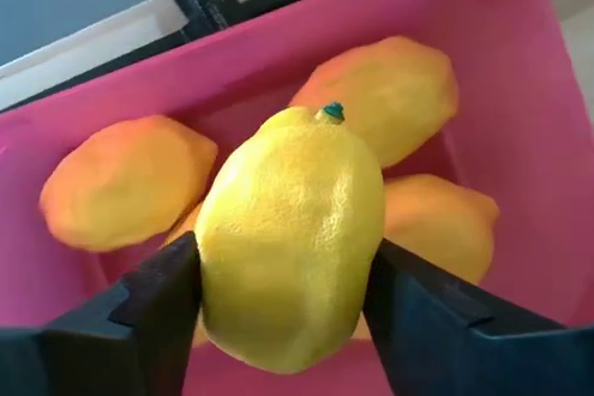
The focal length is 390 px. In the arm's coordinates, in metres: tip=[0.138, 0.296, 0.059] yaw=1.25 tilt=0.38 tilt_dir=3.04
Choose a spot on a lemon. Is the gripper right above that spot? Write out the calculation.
Lemon: at (288, 228)
Spot straight below the gripper: (283, 251)
Error right in the image ≈ 0.001 m
Error up in the image ≈ 0.009 m
Image right, in the arm's axes = (cos(yaw), sin(yaw)) = (cos(1.25), sin(1.25)) = (0.315, 0.949)
Image up, in the arm's axes = (-sin(yaw), cos(yaw)) = (-0.949, 0.315)
Move = error right · image right + error up · image up = 0.001 · (0.315, 0.949) + 0.009 · (-0.949, 0.315) = (-0.008, 0.004) m
Target = tip + move = (0.138, 0.296) + (-0.008, 0.004) = (0.130, 0.300) m
Length of the move = √((-0.008)² + 0.004²) = 0.009 m
Lined up (within 0.02 m)? 0.009 < 0.02, so yes
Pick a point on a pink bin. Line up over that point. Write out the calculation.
Pink bin: at (515, 149)
Spot straight below the gripper: (283, 251)
Error right in the image ≈ 0.081 m
Error up in the image ≈ 0.031 m
Image right, in the arm's axes = (cos(yaw), sin(yaw)) = (cos(1.25), sin(1.25)) = (0.315, 0.949)
Image up, in the arm's axes = (-sin(yaw), cos(yaw)) = (-0.949, 0.315)
Move = error right · image right + error up · image up = 0.081 · (0.315, 0.949) + 0.031 · (-0.949, 0.315) = (-0.004, 0.087) m
Target = tip + move = (0.138, 0.296) + (-0.004, 0.087) = (0.134, 0.383) m
Length of the move = √((-0.004)² + 0.087²) = 0.087 m
Lined up before the move (within 0.02 m)? 0.087 ≥ 0.02, so no
